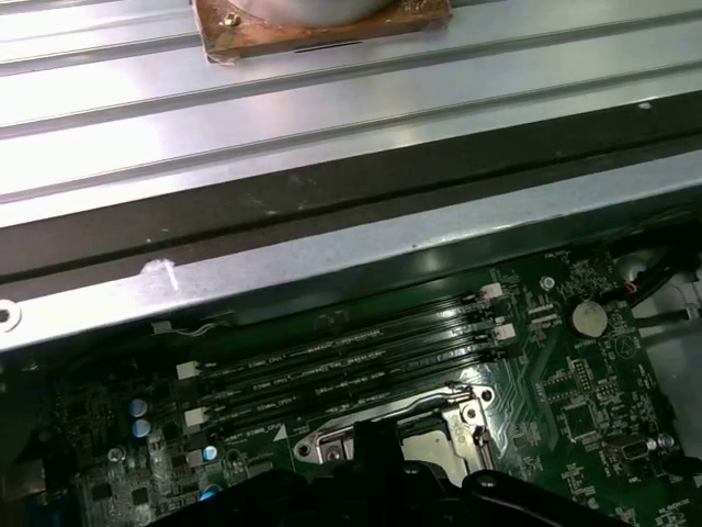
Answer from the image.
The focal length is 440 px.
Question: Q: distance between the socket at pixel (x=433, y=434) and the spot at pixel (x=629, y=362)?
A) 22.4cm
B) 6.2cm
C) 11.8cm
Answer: C

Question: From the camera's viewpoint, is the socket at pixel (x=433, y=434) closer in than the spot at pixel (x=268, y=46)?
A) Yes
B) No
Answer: A

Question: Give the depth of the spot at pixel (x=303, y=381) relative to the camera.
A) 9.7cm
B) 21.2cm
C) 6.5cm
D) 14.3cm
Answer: B

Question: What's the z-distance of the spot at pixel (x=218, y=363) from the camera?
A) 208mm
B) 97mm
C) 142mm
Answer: A

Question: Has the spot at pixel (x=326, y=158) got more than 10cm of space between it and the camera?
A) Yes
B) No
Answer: A

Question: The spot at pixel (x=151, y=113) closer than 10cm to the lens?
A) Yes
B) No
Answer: B

